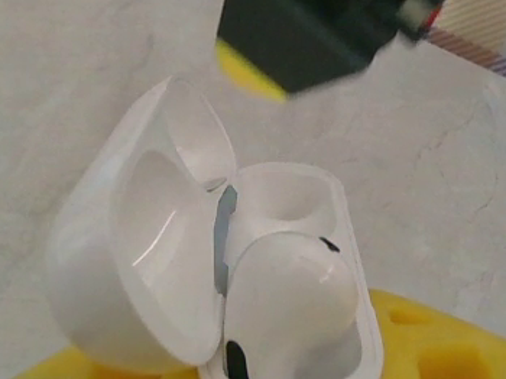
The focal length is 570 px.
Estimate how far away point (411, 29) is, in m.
0.182
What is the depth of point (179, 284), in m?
0.063
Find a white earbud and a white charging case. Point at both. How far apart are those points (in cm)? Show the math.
White earbud: at (294, 294), depth: about 5.9 cm
White charging case: at (136, 277), depth: about 5.2 cm
Difference in the image plane: about 1.5 cm
Depth difference = 5.9 - 5.2 = 0.7 cm
Distance = sqrt(difference in the image plane^2 + depth difference^2) = sqrt(1.5^2 + 0.7^2) = 1.7 cm
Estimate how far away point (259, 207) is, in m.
0.094
